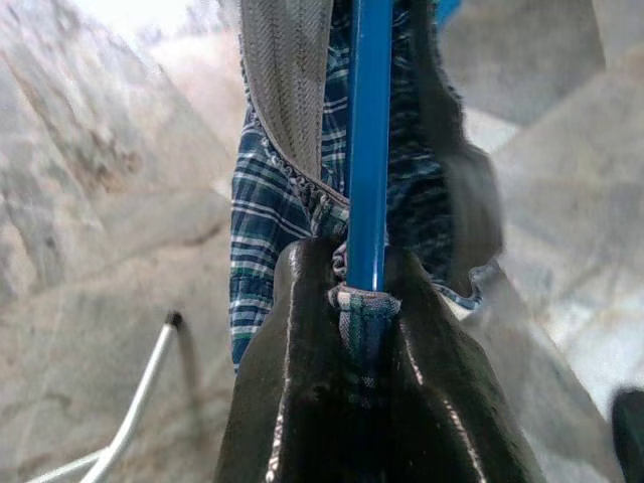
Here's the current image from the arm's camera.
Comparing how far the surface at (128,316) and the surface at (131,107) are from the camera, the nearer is the surface at (128,316).
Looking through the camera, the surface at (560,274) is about 66 centimetres away.
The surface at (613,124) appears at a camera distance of 70 centimetres.
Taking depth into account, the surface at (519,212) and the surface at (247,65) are 68 centimetres apart.
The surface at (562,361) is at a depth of 63 centimetres.
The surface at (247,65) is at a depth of 11 centimetres.
